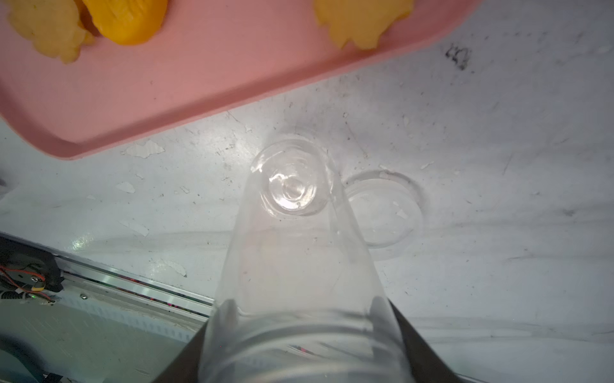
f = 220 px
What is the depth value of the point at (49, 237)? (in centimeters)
24.6 centimeters

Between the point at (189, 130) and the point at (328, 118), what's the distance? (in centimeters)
9.9 centimeters

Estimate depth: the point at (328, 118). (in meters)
0.137 meters

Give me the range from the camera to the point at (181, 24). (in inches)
4.7 inches

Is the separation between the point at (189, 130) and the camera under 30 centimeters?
yes

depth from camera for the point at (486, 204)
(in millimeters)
151 millimeters

